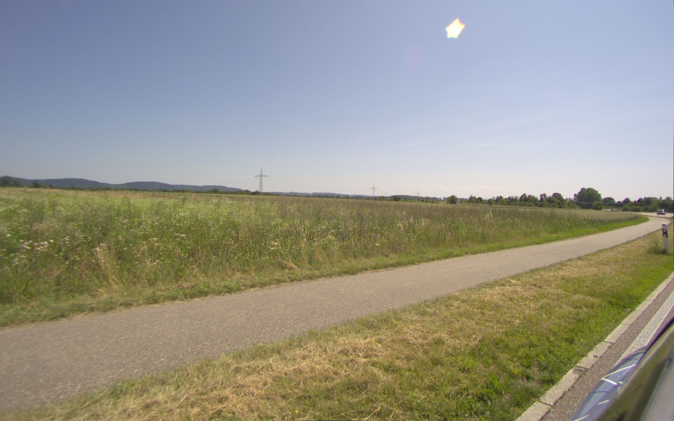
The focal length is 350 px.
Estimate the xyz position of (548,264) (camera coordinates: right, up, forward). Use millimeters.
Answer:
(6814, -1771, 10995)

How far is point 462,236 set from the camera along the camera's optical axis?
602 inches

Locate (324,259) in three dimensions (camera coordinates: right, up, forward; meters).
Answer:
(-0.23, -1.48, 10.14)

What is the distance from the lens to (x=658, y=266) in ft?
29.8

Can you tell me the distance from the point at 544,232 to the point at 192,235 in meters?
21.0

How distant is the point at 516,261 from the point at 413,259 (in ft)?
12.2

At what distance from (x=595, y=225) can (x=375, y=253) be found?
99.3 feet

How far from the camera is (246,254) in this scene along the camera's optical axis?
10314 millimetres

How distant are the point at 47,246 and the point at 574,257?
16333 mm

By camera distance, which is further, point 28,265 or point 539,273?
point 539,273

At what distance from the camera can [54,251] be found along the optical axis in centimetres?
943

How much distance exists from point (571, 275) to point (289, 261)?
674 centimetres

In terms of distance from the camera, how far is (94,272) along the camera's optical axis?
7169 millimetres

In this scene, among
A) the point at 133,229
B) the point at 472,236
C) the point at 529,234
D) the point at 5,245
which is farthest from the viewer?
the point at 529,234

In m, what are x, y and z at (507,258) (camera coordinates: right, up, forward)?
(6.29, -1.78, 12.51)

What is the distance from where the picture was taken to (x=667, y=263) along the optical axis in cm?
949

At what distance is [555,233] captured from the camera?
23.5 meters

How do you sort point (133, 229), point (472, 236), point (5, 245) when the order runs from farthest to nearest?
point (472, 236) → point (133, 229) → point (5, 245)

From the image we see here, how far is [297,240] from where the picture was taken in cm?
1160

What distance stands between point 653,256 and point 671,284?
14.3ft

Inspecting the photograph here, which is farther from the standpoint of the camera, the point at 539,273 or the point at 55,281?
the point at 539,273

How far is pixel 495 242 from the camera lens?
16724 millimetres

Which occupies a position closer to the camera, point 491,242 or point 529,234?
point 491,242
